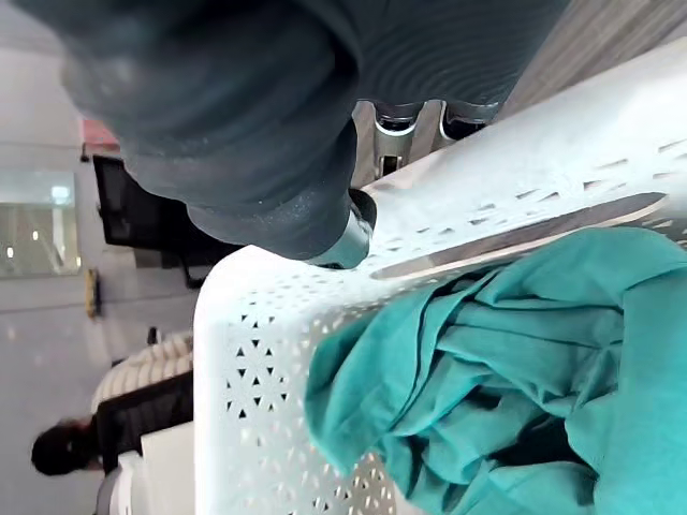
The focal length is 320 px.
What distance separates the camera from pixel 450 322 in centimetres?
16.9

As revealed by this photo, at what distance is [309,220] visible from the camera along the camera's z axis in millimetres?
69

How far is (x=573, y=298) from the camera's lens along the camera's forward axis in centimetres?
13.8

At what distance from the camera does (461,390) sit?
0.554 ft

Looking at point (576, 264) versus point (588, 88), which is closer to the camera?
point (588, 88)

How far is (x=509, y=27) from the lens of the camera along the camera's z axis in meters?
0.054

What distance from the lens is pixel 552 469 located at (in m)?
0.138

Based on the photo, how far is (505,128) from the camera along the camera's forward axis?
9.0 cm

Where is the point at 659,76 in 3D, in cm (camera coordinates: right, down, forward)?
(7.1, -4.2, 6.8)

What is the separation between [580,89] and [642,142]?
23 mm

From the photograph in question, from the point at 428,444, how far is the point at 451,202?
158mm

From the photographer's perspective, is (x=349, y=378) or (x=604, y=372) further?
(x=349, y=378)

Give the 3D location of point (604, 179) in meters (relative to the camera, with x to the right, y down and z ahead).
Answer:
(0.082, -0.027, 0.098)

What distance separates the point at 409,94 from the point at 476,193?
1.92 inches

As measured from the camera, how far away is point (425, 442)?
20.2cm

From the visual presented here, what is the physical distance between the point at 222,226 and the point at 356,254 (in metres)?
0.048

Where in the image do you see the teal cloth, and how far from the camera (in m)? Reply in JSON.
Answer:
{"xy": [483, 355], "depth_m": 0.156}

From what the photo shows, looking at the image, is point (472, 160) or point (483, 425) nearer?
point (472, 160)
